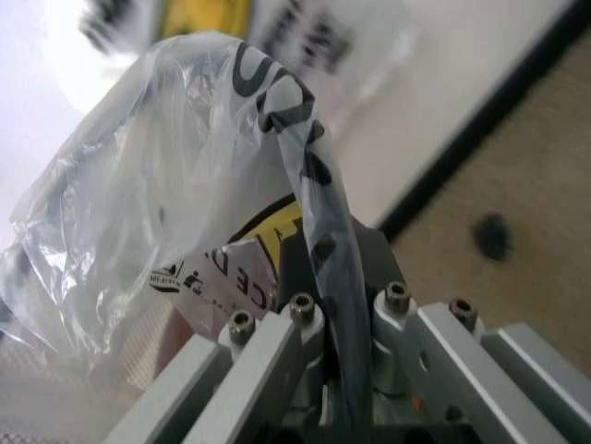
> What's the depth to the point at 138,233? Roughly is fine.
Close to 6 in.
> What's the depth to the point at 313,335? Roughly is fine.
Close to 3 in.
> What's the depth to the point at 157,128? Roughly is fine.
Close to 5 in.
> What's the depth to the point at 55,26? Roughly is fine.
Close to 12 in.
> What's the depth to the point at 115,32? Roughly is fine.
Close to 12 in.
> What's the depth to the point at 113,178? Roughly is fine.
Close to 6 in.
